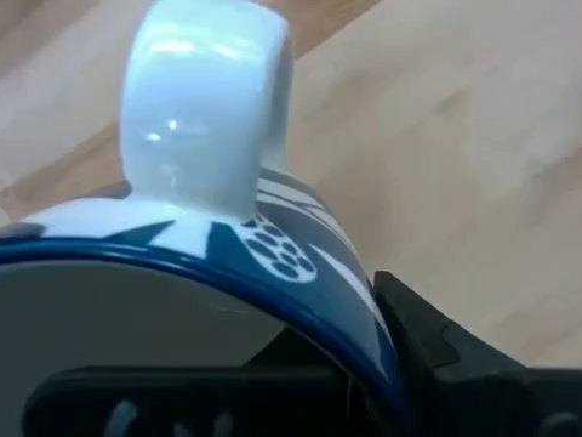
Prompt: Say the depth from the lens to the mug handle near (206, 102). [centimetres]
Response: Estimated at 6.8 cm.

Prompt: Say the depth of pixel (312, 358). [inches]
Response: Roughly 2.3 in from the viewpoint.

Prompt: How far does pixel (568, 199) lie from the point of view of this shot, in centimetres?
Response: That's 14.7 cm.

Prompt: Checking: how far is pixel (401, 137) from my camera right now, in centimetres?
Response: Approximately 15.0 cm.

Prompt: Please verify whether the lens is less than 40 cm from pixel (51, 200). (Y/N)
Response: Y

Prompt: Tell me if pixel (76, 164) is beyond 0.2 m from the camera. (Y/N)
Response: N

